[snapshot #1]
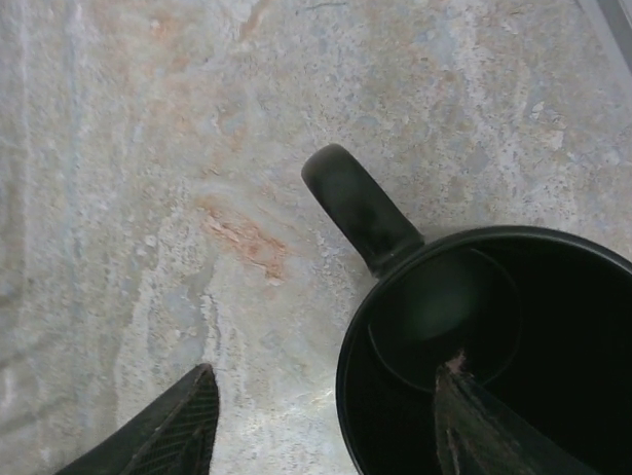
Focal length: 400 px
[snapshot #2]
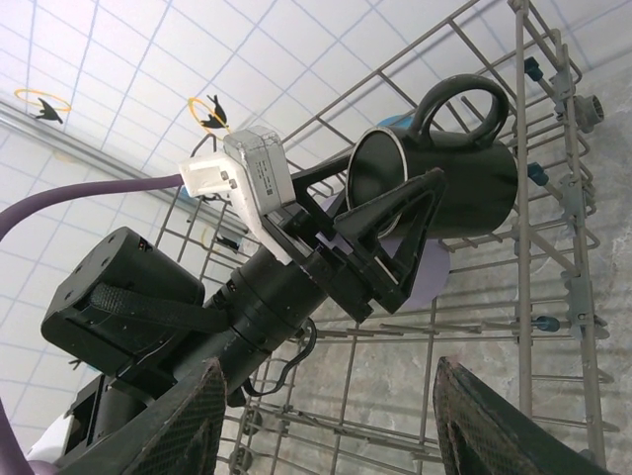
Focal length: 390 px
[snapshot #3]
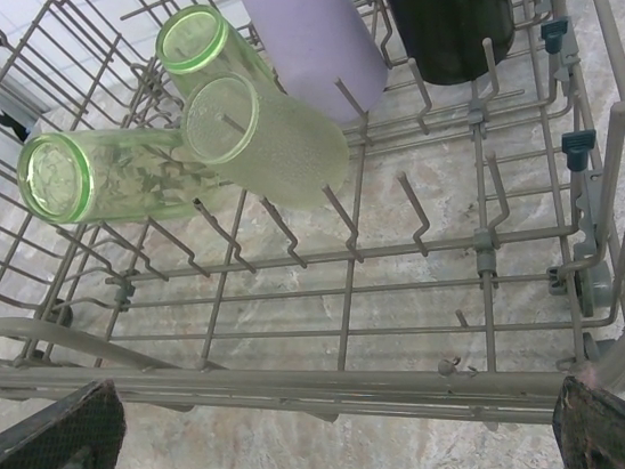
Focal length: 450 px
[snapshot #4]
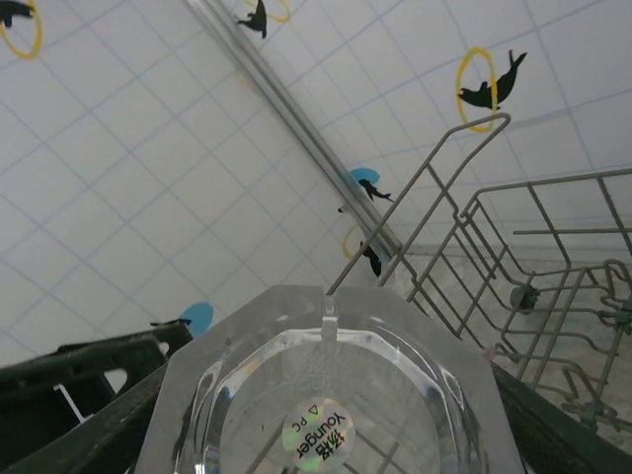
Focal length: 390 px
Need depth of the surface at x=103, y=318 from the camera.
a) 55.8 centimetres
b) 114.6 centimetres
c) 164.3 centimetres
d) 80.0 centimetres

a

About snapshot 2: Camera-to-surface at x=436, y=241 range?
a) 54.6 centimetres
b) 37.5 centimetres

b

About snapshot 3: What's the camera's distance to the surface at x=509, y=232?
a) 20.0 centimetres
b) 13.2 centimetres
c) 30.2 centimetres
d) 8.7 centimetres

c

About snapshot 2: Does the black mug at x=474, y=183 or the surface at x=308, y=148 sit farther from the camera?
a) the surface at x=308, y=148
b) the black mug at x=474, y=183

a

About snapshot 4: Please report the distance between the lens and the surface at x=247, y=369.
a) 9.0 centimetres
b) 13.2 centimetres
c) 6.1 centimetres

a

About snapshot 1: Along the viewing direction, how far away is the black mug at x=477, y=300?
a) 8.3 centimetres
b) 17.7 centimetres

b

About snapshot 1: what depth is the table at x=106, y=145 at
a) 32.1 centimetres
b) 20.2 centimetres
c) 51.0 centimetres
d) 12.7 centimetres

b

